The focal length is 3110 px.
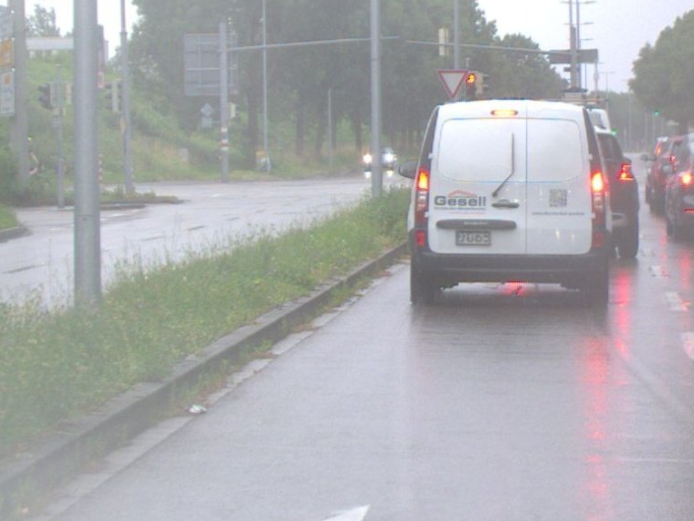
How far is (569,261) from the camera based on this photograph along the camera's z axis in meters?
26.6

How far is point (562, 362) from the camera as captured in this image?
26521mm

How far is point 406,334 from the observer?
22.7 metres

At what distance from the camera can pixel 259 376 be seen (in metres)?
18.5

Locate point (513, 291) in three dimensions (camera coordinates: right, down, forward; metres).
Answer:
(1.42, 0.27, 26.70)

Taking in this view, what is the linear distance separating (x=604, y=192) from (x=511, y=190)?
790 millimetres

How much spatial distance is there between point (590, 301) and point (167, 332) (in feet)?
29.9

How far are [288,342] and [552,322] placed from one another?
602 cm

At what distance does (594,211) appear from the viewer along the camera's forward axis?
26491mm

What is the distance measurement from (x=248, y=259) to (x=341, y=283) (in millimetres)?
944

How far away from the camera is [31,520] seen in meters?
11.8

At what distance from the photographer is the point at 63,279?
1737cm

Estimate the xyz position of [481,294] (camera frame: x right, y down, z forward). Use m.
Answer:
(1.20, 0.30, 27.74)

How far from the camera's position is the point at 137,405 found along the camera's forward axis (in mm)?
15210

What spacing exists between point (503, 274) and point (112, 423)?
43.0 ft

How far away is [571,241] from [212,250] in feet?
10.3

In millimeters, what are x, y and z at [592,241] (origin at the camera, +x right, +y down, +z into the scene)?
(2095, -157, 26510)

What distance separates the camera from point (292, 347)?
21.2 metres
